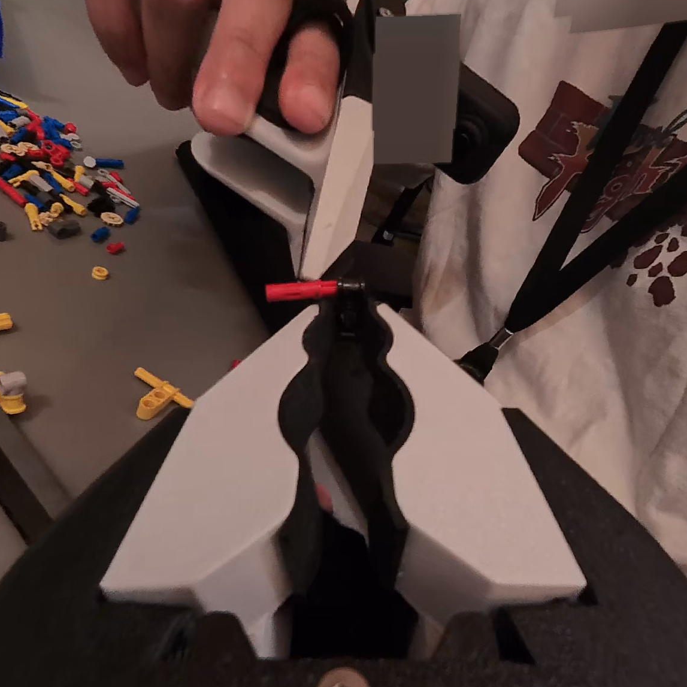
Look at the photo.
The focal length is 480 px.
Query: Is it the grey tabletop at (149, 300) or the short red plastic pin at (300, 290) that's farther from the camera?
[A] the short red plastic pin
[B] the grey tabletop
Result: B
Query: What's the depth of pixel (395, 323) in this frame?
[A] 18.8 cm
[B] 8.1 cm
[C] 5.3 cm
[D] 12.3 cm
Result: D
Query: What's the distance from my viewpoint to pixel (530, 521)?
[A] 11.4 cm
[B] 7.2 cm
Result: B
